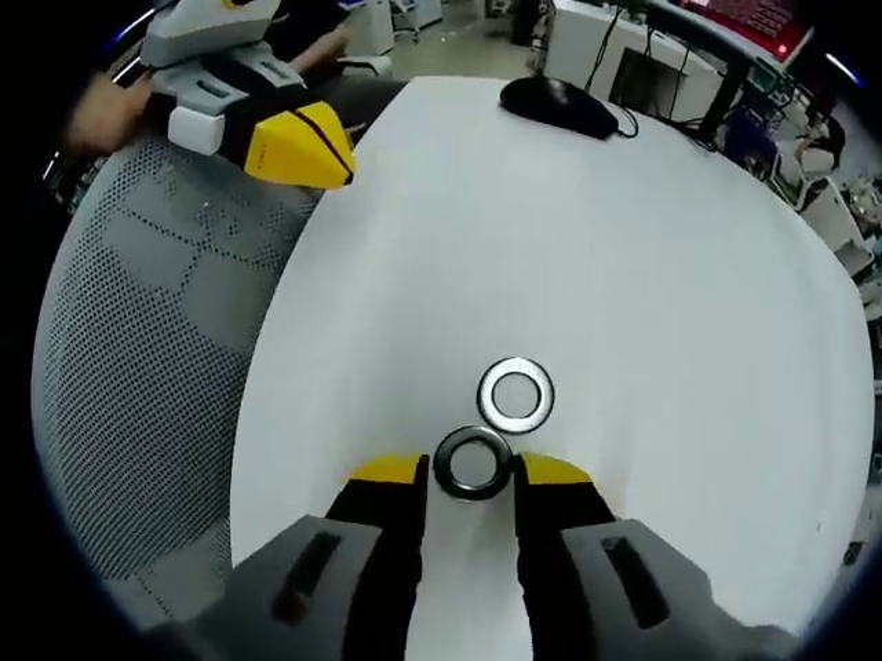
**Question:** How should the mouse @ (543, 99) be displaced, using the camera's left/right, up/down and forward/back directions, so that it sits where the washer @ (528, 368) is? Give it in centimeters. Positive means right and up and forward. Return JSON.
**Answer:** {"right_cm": -4.3, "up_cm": -22.6, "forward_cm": -5.7}

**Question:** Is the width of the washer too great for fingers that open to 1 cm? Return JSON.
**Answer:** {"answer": true}

